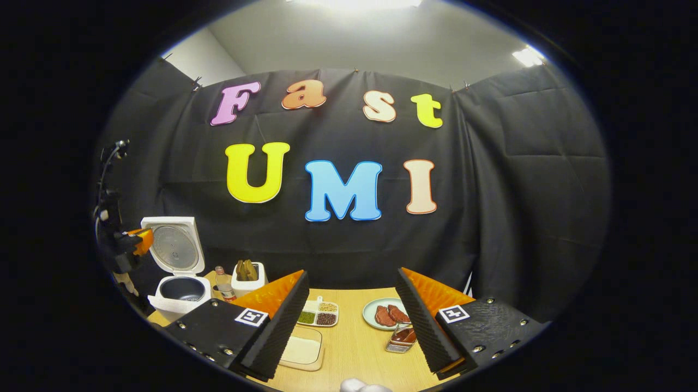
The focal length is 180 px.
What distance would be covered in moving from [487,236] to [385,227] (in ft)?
1.823

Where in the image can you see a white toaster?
(250, 288)

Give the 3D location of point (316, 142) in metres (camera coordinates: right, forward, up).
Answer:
(-0.161, 0.768, 0.306)

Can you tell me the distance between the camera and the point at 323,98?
776 mm

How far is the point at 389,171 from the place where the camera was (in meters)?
0.824

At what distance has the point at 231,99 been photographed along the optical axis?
67.3 cm

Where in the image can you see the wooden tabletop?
[354,354]

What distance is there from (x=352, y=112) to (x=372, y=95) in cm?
21.1

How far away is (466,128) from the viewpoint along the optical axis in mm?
877

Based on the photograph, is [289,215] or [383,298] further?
[289,215]

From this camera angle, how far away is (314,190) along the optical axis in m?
0.766

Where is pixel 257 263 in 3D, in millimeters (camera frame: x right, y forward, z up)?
(-372, 586, -286)

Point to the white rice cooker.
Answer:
(175,294)

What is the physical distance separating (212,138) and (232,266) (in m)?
0.776

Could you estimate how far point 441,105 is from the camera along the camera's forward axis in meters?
0.919

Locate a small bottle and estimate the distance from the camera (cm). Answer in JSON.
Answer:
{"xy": [222, 283], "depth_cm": 40.4}

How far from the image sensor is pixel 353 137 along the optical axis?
31.52 inches

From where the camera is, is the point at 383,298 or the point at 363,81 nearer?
the point at 383,298

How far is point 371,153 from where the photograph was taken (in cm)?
81.2

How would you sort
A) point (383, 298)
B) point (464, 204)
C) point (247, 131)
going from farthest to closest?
point (464, 204) > point (247, 131) > point (383, 298)

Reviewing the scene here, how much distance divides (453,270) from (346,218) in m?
0.674
